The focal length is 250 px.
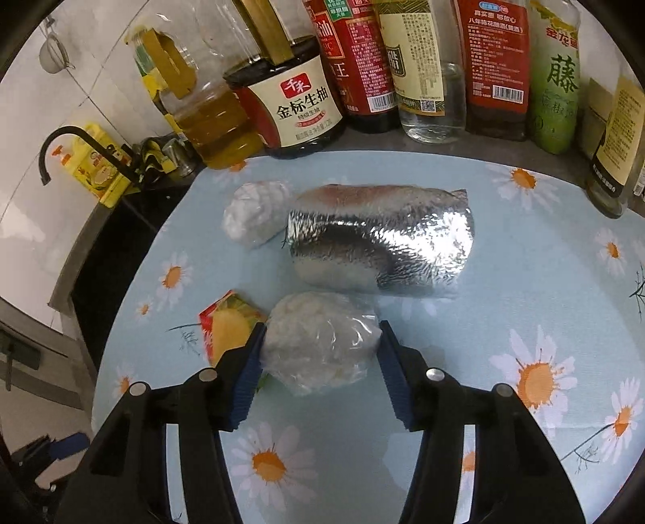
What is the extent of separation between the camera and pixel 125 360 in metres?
0.192

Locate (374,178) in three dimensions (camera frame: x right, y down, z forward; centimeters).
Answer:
(4.5, -7.2, 18.9)

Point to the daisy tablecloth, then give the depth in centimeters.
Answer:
(504, 323), 10.7 centimeters

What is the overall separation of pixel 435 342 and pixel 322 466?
3.64 inches

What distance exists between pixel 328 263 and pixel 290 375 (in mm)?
51

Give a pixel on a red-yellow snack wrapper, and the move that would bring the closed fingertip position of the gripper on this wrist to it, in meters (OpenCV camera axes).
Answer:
[228,327], offset (-0.057, 0.000, 0.012)

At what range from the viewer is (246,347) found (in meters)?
0.097

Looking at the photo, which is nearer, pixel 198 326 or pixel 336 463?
pixel 336 463

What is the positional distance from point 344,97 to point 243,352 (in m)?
0.231

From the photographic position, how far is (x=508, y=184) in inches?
5.64

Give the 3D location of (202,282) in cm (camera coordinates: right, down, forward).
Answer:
(-10.2, 1.3, 19.9)

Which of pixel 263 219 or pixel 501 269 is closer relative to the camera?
pixel 501 269

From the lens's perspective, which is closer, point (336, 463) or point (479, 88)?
point (336, 463)

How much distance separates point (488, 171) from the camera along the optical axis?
154 mm

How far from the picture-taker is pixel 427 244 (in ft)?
0.313

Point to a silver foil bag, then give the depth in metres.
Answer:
(383, 242), 0.096 metres

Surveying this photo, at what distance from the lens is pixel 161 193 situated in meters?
0.368

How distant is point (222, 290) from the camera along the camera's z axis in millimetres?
187

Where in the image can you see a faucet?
(73, 130)

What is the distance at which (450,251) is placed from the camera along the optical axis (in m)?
0.094

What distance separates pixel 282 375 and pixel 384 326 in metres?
0.052
